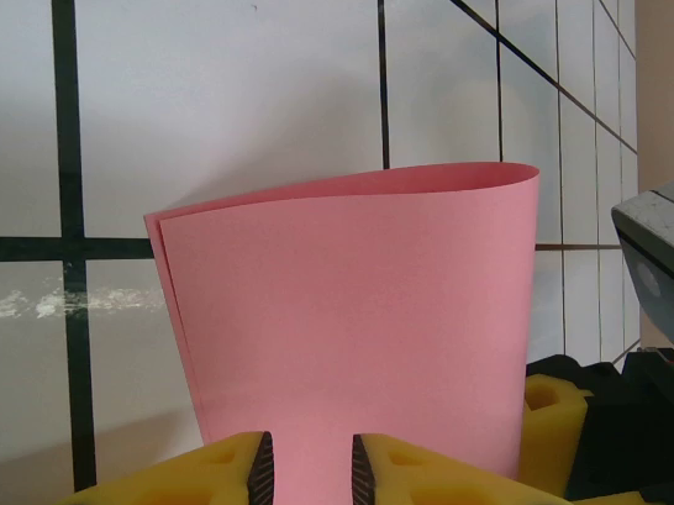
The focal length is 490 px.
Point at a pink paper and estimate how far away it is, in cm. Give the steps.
Position in the image: (353, 304)
Opposite edges: (194, 403), (527, 336)
Apparent size = √((527 − 194)² + (403 − 336)²) = 340 px
True size ≈ 8.0 cm
Depth = focal length × true size ÷ apparent size = 490 × 8.0 ÷ 340 = 11.5 cm
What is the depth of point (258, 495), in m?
0.078
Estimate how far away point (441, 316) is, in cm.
10.7
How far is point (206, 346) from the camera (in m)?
0.103
